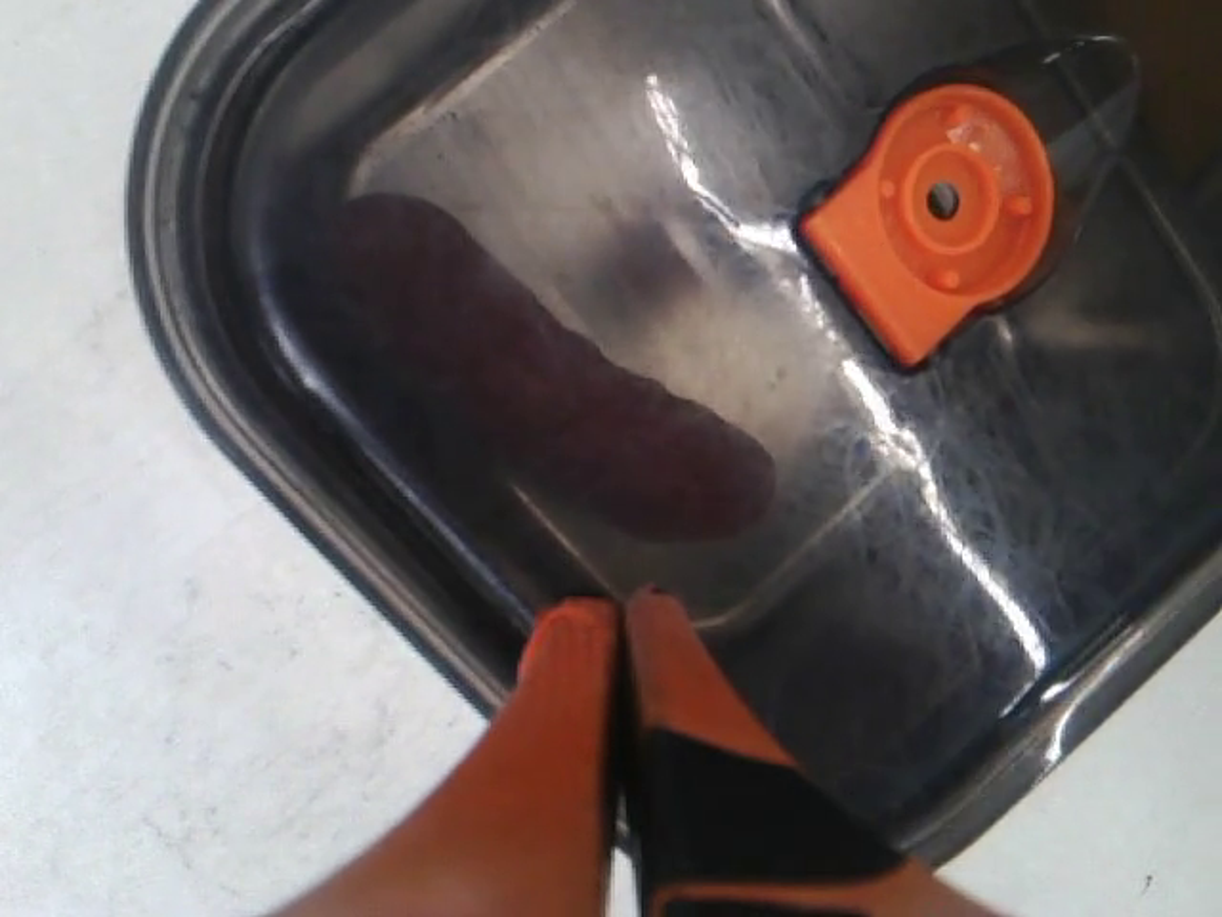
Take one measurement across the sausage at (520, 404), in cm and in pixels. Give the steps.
Physical span ~ 2.7 cm
Opposite edges: (489, 447), (573, 333)
Span in pixels = sqrt((573 - 489)**2 + (447 - 333)**2) = 142 px
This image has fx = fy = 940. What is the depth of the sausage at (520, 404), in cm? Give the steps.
Distance = focal length * physical span / span in pixels = 940 * 2.7 / 142 = 17.9 cm
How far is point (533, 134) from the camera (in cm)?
17.2
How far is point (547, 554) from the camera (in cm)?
18.6
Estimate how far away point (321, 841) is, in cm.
18.3
